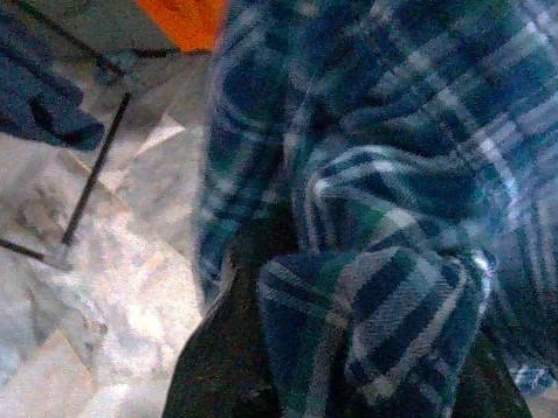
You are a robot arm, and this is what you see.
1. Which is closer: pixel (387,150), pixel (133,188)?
pixel (387,150)
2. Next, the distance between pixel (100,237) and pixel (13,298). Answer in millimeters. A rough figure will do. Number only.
252
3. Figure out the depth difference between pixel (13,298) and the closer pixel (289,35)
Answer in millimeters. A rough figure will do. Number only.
1020
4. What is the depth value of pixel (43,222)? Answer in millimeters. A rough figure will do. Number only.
1190
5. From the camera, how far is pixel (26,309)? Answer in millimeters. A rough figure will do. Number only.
1078
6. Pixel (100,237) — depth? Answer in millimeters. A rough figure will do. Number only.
1095
